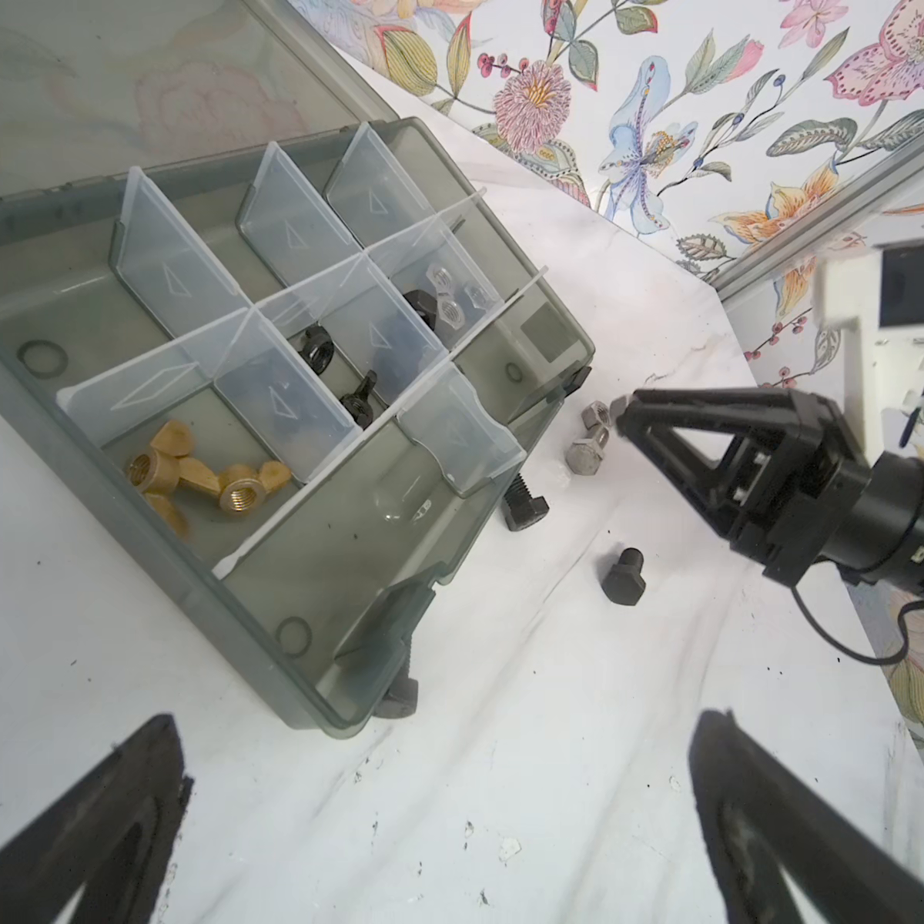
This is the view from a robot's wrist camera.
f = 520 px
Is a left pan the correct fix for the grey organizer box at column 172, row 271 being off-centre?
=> yes
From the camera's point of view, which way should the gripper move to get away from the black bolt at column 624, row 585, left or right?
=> left
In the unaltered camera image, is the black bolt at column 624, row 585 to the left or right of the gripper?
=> right
